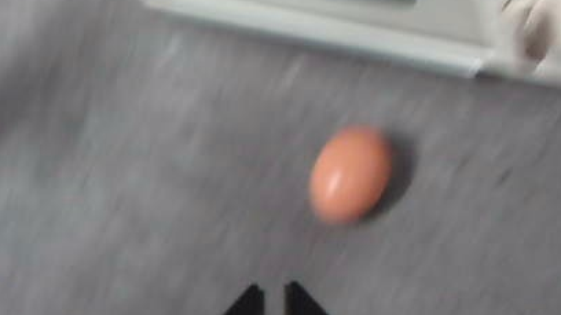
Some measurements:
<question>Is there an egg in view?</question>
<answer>Yes</answer>
